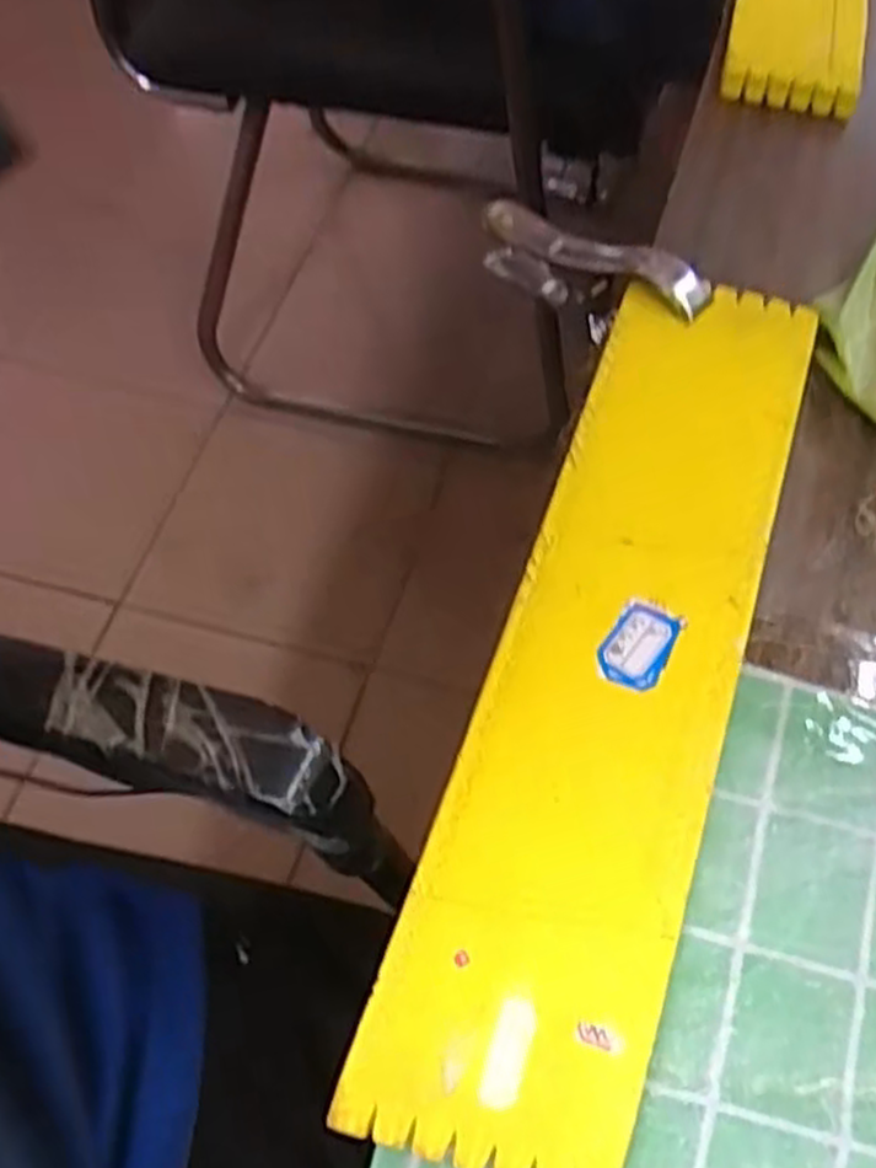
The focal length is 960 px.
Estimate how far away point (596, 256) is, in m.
0.416
